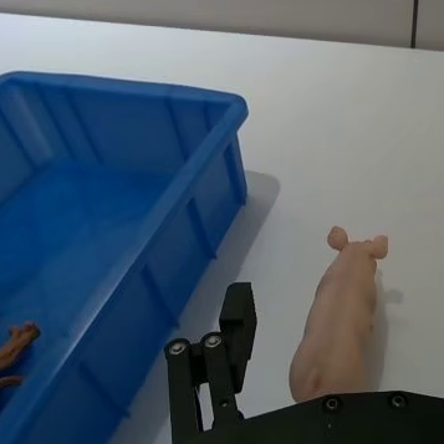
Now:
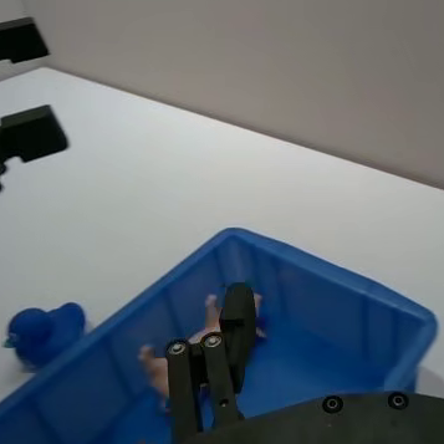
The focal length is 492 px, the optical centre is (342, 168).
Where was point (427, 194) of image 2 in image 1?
[240, 41]
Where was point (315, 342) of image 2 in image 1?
[134, 175]
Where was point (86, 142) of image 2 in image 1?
out of view
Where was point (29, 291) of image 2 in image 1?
out of view
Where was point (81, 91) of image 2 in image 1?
out of view
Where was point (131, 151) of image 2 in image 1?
out of view
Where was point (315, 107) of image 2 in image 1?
out of view
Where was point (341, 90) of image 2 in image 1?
out of view
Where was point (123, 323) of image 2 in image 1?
out of view
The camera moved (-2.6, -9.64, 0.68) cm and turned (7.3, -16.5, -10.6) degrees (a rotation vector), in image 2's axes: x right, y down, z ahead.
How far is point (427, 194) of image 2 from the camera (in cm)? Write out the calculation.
Same point in image 1: (240, 41)
Lens distortion: small
With the camera's turn undone = (240, 41) rotated by (-7.3, 16.5, 10.6) degrees = (402, 104)
Disparity in y = 104 − 194 = -90 px
Pixels from centre = 104 − 168 = -64 px
Depth = (focal length × move down − pixels from centre × move ahead) ÷ disparity = (492 × (-9.64) − (-64) × 0.68) ÷ (-90) = (-4742.88 − (-43.52)) ÷ (-90) = -4699.36 ÷ (-90) = 52.2 cm
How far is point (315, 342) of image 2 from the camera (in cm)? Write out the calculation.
Same point in image 1: (134, 175)
Lens distortion: small
With the camera's turn undone = (134, 175) rotated by (-7.3, 16.5, 10.6) degrees = (282, 212)
Disparity in y = 212 − 342 = -130 px
Pixels from centre = 212 − 168 = 44 px
Depth = (focal length × move down − pixels from centre × move ahead) ÷ disparity = (492 × (-9.64) − 44 × 0.68) ÷ (-130) = (-4742.88 − 29.92) ÷ (-130) = -4772.8 ÷ (-130) = 36.7 cm
